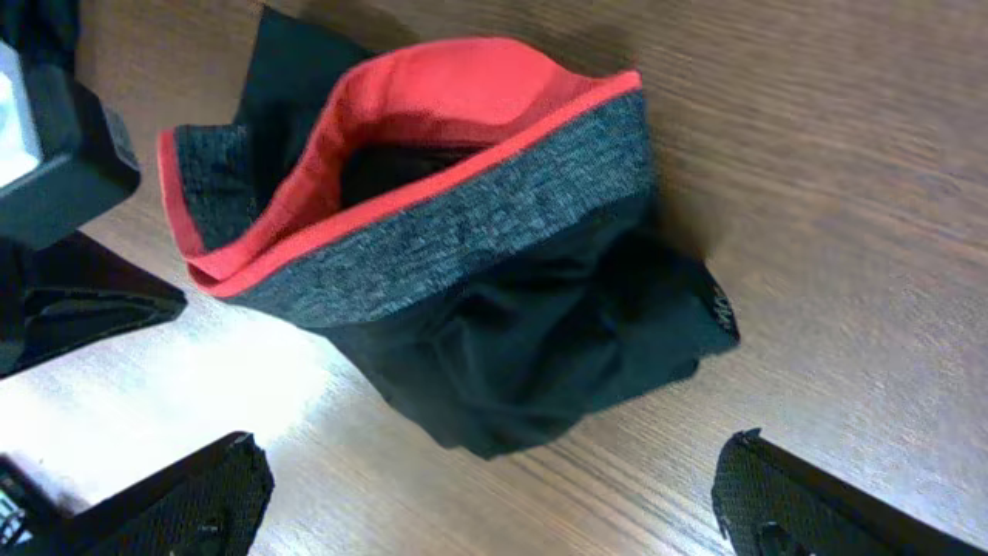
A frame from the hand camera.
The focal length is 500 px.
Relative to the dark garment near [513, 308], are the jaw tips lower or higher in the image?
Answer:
lower
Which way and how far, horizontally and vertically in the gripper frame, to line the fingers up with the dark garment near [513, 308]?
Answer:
0.9 centimeters to the right; 2.9 centimeters down
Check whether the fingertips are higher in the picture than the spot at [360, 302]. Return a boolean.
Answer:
false
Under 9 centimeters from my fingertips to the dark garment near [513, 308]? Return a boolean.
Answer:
false
